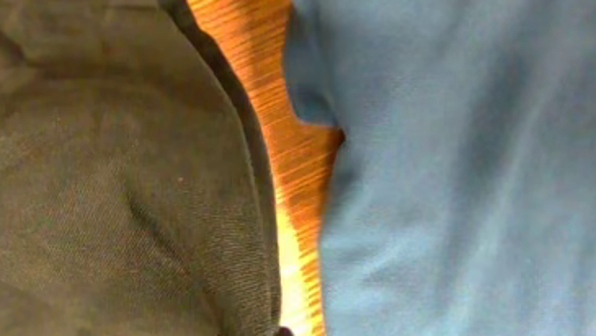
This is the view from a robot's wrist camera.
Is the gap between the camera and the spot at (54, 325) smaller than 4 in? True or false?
false

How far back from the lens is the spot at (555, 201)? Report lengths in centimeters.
31.4 cm

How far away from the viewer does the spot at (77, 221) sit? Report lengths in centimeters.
21.8 cm

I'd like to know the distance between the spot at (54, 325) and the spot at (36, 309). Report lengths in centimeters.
1.1 cm

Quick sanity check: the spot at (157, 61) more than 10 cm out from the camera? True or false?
true

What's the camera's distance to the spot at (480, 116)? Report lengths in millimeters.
290 mm

